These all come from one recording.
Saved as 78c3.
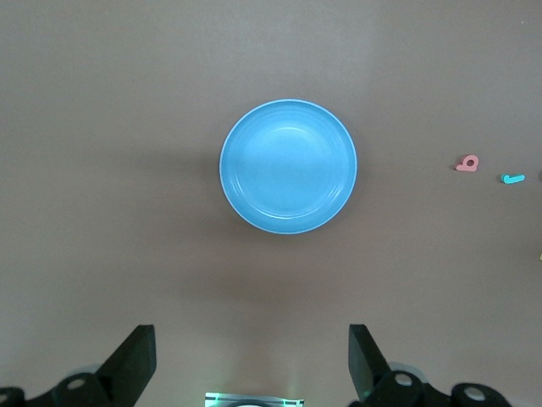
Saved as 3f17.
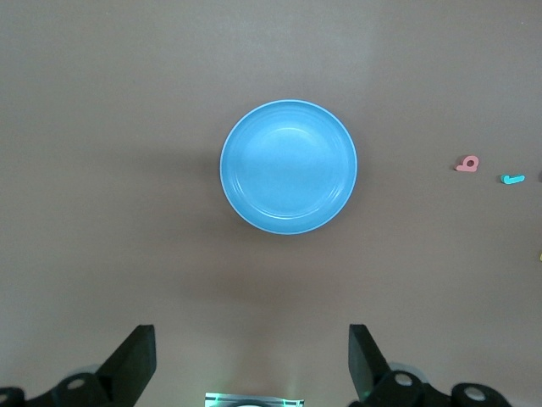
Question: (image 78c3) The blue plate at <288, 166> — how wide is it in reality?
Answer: roughly 19.8 centimeters

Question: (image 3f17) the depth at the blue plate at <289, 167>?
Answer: roughly 49.1 centimeters

